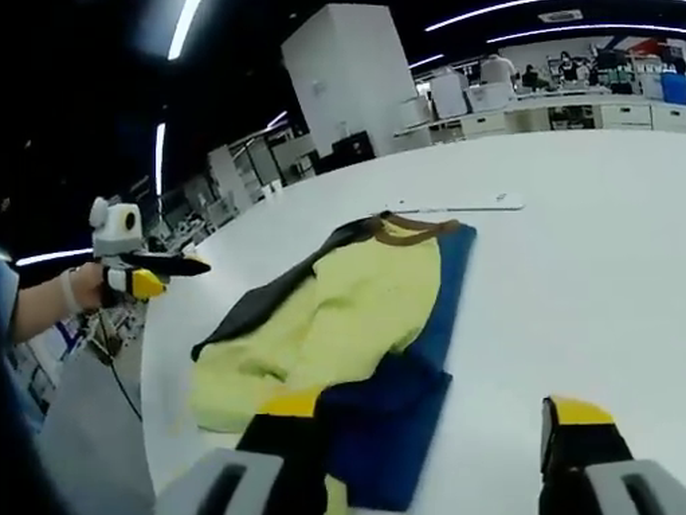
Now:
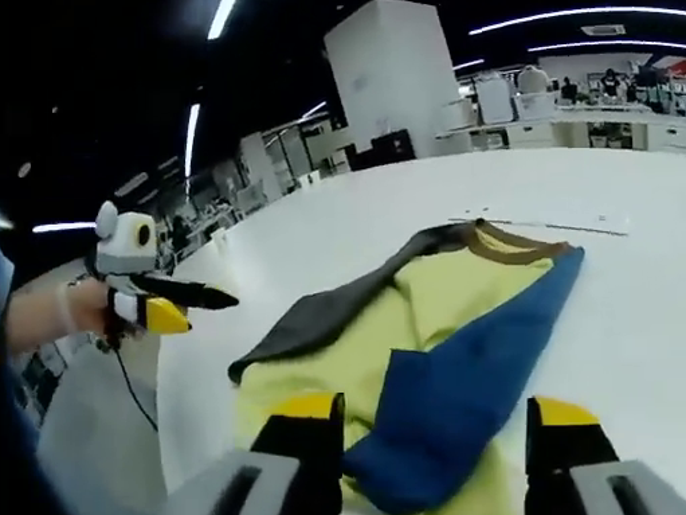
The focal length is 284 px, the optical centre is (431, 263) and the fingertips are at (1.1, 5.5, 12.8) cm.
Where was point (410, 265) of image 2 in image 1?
[326, 256]
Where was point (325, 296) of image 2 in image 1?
[263, 288]
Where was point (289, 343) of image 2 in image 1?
[232, 326]
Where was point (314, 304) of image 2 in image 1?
[254, 295]
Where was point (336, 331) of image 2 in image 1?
[266, 313]
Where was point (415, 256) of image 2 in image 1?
[332, 248]
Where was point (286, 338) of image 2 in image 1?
[231, 323]
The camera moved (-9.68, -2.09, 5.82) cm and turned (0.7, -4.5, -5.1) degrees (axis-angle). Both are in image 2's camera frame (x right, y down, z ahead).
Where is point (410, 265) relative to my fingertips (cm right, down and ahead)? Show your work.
Same point in image 1: (326, 256)
Lens distortion: too large to triangulate
Depth by eye ≈ 35.8 cm
Right of the camera = (x - centre x) · depth / focal length = (410 - 431) · 35.8 / 284 = -2.6 cm
Down from the camera = (y - centre y) · depth / focal length = (265 - 263) · 35.8 / 284 = 0.3 cm
From the fingertips = (right, down, depth) - fingertips = (-2.6, 0.3, 35.8) - (1.1, 5.5, 12.8) = (-3.7, -5.2, 23.0) cm
If I closed now, would that point be between the fingertips? no
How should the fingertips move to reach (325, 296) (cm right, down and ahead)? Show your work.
Same point in image 1: (263, 288)
Lens distortion: too large to triangulate
Depth by eye ≈ 34.7 cm
Right of the camera ≈ -13.7 cm
Down from the camera ≈ 4.2 cm
From the fingertips = (right, down, depth) - fingertips = (-13.7, 4.2, 34.7) - (1.1, 5.5, 12.8) = (-14.8, -1.3, 21.9) cm
If I closed now, would that point be between the fingertips? no
